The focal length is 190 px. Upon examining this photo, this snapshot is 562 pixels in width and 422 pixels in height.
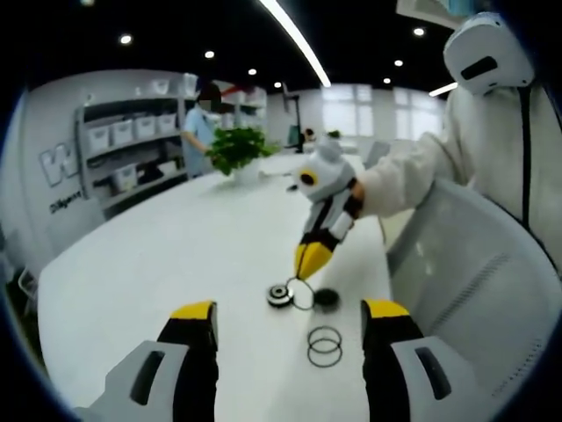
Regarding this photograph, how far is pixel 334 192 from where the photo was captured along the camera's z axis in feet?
0.854

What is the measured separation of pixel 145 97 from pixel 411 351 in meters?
2.584

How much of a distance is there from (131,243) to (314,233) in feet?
1.903

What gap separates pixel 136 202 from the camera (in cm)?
197.1

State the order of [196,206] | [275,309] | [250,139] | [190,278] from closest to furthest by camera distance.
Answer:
1. [275,309]
2. [190,278]
3. [196,206]
4. [250,139]

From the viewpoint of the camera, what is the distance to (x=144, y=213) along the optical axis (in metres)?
0.699

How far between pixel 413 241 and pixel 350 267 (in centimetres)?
13.4

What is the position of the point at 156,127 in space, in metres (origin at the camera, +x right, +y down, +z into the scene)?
(-1.562, -1.075, 1.683)

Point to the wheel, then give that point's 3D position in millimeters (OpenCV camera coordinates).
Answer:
(279,296), at (-9, 120, 261)

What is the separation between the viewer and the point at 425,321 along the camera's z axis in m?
0.174

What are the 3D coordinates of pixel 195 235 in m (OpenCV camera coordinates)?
(-0.256, 0.055, 0.486)

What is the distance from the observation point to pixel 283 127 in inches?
188.93

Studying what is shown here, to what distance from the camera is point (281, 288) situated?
0.274 meters

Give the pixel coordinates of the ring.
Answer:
[303,296]

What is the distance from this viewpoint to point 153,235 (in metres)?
0.498

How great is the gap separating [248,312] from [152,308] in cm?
18.6

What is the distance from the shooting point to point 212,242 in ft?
1.468

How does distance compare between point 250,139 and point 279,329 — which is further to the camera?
point 250,139
